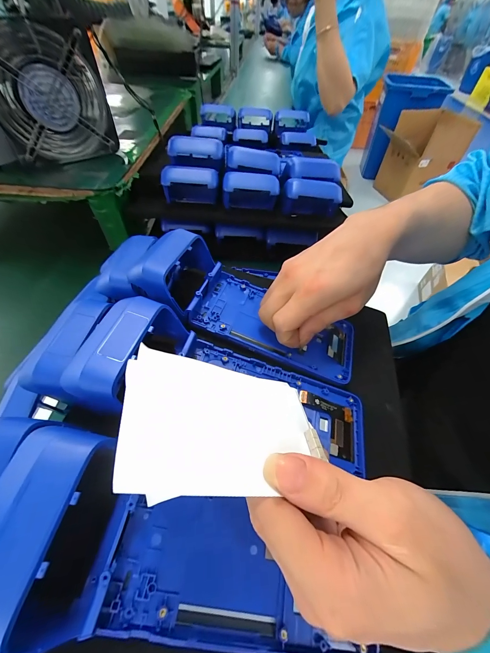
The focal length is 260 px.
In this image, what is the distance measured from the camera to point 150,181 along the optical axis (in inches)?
16.36

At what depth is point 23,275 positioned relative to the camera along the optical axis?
17.01 inches

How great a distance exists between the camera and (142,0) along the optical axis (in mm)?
813

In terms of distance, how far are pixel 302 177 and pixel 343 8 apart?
0.785 m

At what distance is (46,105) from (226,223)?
0.288 meters

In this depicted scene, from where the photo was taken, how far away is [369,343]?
300mm

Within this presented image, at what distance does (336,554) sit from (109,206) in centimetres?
44.7

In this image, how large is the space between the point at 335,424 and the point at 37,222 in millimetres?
484

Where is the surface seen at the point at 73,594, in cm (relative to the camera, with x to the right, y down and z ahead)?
(-9.0, 14.1, 13.6)

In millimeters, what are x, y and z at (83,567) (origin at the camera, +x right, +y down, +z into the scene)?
(-90, 135, 144)

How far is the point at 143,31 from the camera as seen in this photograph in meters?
0.778

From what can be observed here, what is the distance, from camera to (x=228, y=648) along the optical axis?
135 millimetres

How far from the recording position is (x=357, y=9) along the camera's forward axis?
729mm

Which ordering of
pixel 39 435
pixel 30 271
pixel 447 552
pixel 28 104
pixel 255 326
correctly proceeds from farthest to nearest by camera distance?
pixel 30 271 > pixel 28 104 > pixel 255 326 > pixel 39 435 > pixel 447 552

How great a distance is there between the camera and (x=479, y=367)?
0.212 metres

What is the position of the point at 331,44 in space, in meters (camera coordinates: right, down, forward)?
(0.235, -0.771, 0.705)

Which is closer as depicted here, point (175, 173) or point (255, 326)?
point (255, 326)

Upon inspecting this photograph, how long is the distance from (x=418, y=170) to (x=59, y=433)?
8.712 feet

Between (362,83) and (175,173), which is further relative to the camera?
(362,83)

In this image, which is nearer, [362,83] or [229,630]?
[229,630]

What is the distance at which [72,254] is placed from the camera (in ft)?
1.413

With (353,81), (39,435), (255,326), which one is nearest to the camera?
(39,435)

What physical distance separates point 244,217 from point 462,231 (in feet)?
0.896
